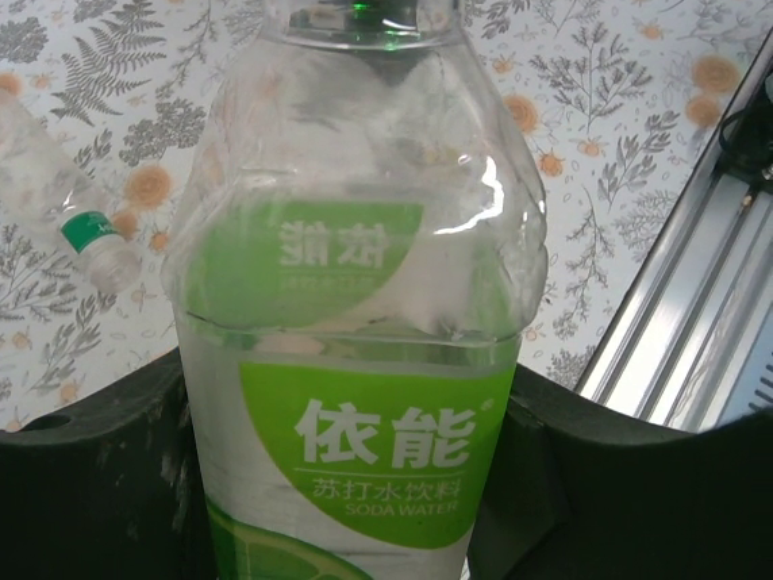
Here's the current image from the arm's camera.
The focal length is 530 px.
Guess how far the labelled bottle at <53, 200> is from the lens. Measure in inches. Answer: 15.9 in
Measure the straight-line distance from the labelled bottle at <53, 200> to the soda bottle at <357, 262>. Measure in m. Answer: 0.401 m
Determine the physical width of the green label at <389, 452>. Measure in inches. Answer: 1.3 in
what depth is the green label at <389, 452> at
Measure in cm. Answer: 7.7 cm
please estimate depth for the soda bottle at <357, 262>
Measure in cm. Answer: 7.1 cm
